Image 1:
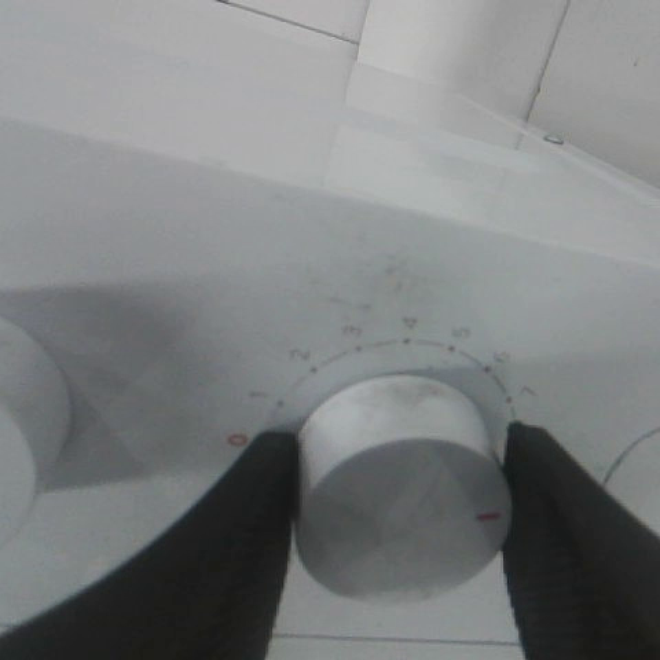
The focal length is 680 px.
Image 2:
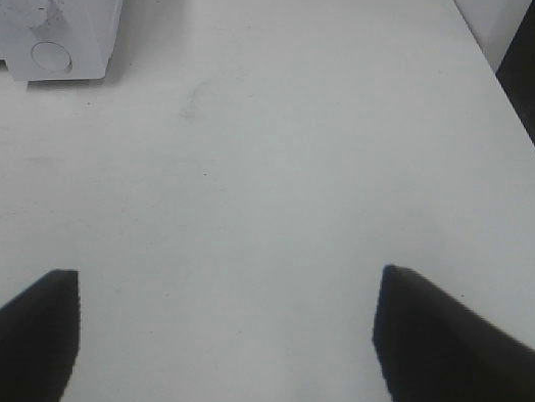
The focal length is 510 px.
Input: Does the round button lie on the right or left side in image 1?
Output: left
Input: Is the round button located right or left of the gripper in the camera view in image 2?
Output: left
